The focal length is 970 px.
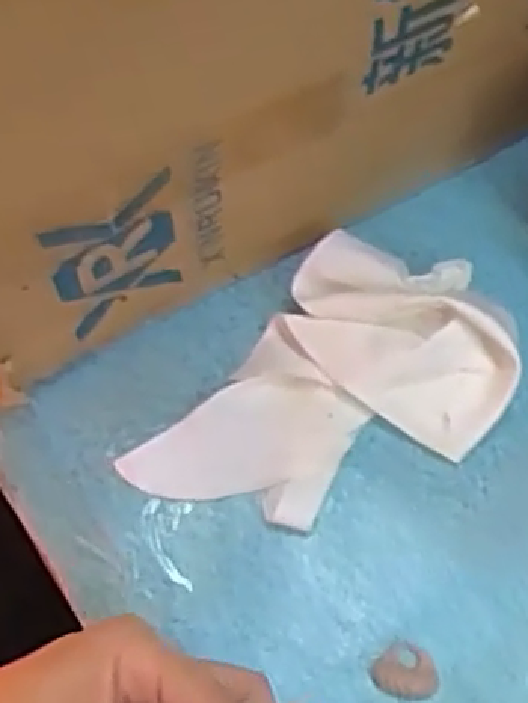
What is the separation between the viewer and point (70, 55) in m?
0.269

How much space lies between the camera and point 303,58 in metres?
0.318

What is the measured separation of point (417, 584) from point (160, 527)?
105 millimetres

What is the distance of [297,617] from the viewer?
37.3 centimetres

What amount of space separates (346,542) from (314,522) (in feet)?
0.052

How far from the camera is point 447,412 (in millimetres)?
404

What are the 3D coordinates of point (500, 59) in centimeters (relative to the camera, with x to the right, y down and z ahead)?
(9.5, -11.6, 38.5)

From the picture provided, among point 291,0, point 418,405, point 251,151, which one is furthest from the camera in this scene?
point 418,405

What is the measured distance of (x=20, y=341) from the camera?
367 millimetres

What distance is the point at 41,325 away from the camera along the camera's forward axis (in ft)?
1.203

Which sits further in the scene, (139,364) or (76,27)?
(139,364)

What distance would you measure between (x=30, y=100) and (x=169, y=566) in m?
0.191

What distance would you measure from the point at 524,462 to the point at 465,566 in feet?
0.174

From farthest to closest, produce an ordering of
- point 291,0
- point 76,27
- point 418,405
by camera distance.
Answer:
point 418,405
point 291,0
point 76,27

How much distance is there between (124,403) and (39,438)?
3.7cm

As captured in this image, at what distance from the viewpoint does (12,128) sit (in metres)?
0.278

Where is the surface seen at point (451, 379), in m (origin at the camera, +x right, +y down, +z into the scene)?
(0.079, 0.012, 0.402)

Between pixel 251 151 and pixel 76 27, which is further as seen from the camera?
pixel 251 151

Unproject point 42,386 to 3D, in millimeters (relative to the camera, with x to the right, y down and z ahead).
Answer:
(-92, 16, 417)

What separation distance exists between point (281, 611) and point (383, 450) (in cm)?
7.9

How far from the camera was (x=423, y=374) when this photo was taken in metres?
0.399

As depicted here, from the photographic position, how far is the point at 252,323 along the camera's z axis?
432 mm

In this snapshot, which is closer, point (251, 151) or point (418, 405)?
point (251, 151)
